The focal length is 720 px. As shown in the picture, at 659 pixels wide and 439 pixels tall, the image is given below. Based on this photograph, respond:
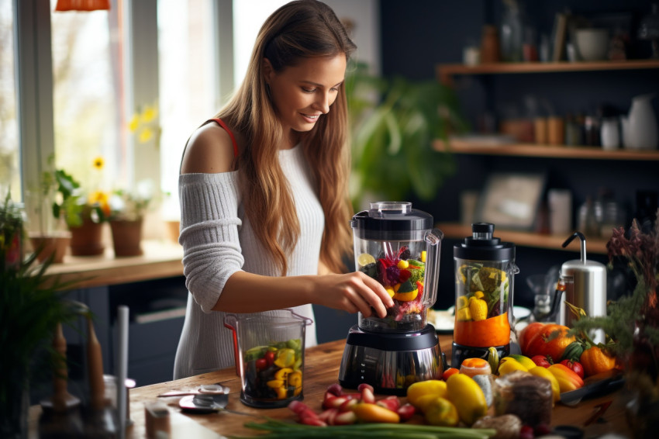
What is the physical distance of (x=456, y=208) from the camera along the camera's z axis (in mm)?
4457

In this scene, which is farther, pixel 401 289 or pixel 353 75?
pixel 353 75

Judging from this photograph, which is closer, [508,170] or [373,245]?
[373,245]

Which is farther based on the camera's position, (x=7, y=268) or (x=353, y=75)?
(x=353, y=75)

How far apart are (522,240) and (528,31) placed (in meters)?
1.10

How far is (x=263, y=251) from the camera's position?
69.9 inches

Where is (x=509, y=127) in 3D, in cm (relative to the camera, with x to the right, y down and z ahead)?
(100, -51, 403)

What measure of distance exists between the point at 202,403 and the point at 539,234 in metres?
2.82

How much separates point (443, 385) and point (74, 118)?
8.53ft

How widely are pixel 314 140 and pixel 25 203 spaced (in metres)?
1.78

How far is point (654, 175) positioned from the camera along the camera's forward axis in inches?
141

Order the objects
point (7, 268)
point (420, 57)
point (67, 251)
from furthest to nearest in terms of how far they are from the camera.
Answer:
point (420, 57)
point (67, 251)
point (7, 268)

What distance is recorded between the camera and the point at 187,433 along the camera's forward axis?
4.04 feet

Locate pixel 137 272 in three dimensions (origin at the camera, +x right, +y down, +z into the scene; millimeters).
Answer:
(-786, 218, 2969)

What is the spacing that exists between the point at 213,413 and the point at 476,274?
0.63m

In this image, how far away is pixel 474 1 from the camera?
417cm

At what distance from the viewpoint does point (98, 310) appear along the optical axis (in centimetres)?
285

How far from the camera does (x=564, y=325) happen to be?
1.87 m

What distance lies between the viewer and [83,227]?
3.05 meters

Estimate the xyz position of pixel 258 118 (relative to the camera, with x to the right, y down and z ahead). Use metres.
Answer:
(-0.17, -0.24, 1.71)

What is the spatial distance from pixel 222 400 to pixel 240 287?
0.25 meters

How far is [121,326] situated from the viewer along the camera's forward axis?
111cm

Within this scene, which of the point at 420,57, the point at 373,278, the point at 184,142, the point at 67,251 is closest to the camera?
the point at 373,278
